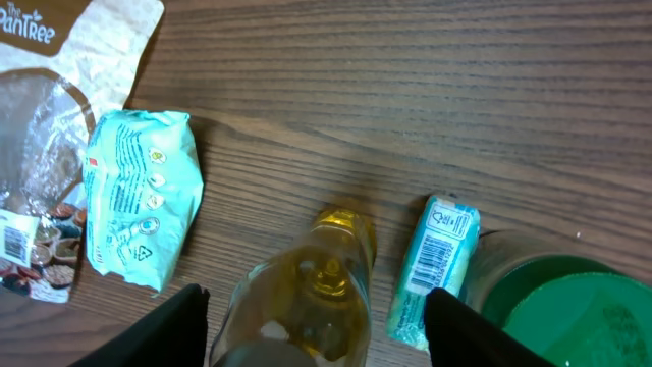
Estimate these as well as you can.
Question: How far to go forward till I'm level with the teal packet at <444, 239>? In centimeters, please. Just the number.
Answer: 5.8

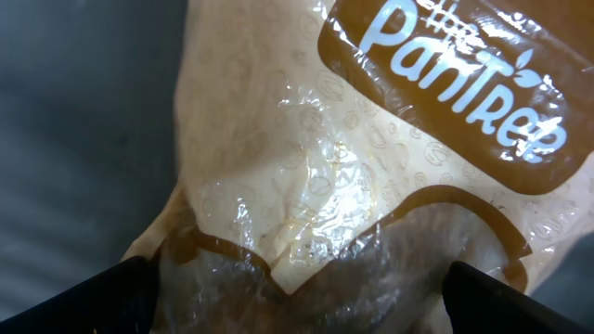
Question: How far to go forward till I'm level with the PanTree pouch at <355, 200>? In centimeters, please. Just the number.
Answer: 0.9

